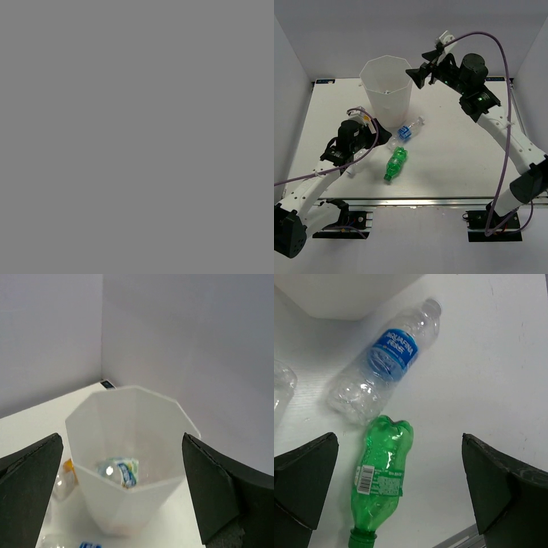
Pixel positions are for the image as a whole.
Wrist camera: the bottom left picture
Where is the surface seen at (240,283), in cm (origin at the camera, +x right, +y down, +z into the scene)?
(19.1, -23.5, 41.6)

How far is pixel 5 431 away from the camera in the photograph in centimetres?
67.8

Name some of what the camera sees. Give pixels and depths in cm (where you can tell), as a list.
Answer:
- orange-capped bottle [67,466]
- blue-green label [122,470]: 42.7 cm
- bin [137,514]: 38.1 cm

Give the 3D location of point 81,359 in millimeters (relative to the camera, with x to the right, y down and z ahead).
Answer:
(-210, -194, 838)

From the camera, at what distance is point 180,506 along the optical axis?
1.880 feet

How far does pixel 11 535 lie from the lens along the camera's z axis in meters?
0.09

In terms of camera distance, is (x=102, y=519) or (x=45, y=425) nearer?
(x=102, y=519)

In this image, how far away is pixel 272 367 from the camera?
0.43 meters

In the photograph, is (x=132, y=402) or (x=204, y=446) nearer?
(x=204, y=446)

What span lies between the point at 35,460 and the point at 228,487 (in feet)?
0.28

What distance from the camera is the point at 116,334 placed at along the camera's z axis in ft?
2.51

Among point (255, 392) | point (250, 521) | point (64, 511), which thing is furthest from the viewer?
point (64, 511)

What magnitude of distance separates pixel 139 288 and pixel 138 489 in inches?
21.33

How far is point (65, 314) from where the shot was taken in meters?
0.70

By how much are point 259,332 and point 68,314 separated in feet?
1.81

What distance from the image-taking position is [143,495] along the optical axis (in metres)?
0.31

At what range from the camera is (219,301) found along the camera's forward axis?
456mm
